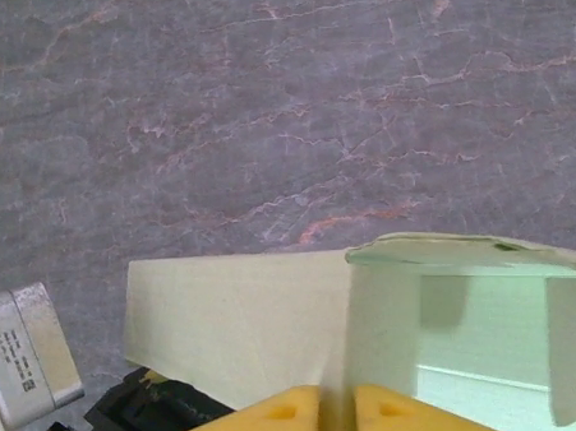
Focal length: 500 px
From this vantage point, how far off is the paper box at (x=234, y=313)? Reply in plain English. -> It's 13.7 cm away.
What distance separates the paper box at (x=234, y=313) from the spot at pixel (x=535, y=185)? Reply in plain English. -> The distance is about 25.8 cm.
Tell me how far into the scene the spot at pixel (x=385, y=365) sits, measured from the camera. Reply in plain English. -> It's roughly 10.8 cm from the lens.
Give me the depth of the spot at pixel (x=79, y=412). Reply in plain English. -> Estimated at 39.7 cm.
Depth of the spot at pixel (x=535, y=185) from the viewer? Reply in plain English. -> The spot at pixel (x=535, y=185) sits about 31.7 cm away.
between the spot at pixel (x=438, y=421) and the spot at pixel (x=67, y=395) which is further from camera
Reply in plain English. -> The spot at pixel (x=67, y=395) is the farther one.
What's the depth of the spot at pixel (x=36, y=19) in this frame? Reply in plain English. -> Looks like 51.5 cm.
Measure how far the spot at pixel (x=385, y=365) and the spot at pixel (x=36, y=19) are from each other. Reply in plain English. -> About 53.7 cm, straight-line.
